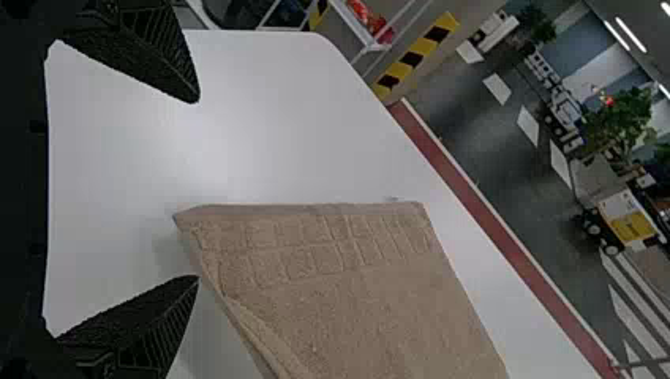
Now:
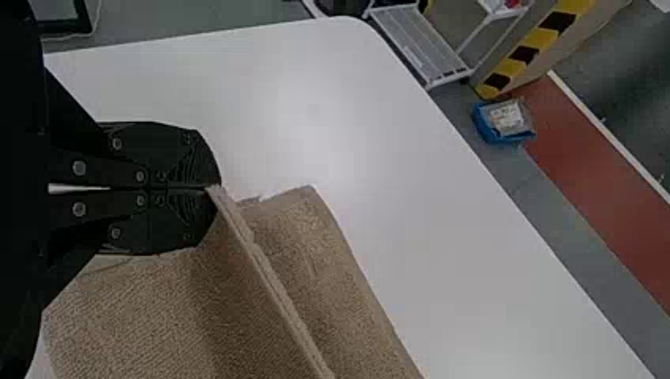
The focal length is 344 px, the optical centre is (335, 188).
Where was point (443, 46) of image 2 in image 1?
hidden
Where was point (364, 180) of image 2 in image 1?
[356, 145]
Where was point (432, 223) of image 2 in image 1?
[396, 174]
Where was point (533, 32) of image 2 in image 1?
[395, 65]
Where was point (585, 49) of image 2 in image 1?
[424, 84]
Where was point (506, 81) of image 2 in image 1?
hidden
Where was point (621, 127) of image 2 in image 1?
[452, 145]
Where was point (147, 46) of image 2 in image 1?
[202, 33]
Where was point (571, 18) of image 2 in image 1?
[419, 58]
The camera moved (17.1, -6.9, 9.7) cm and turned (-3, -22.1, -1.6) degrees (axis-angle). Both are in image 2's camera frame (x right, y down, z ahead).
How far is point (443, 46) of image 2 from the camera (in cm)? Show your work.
Match in image 1: hidden, so can't triangulate
Depth ≈ 191.3 cm
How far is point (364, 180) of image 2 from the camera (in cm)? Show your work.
Match in image 1: (356, 145)
Lens distortion: small
Without the rotation = (356, 145) rotated by (3, 22.1, 1.6) degrees = (502, 123)
Parallax in x = 502 - 364 = 138 px
Pixels from centre = 502 - 335 = 167 px
Depth = (focal length · move right - pixels from centre · move ahead) / parallax = (344 · 17.1 - 167 · 9.7) / 138 = (5882.4 - 1619.9) / 138 = 4262.5 / 138 = 30.9 cm
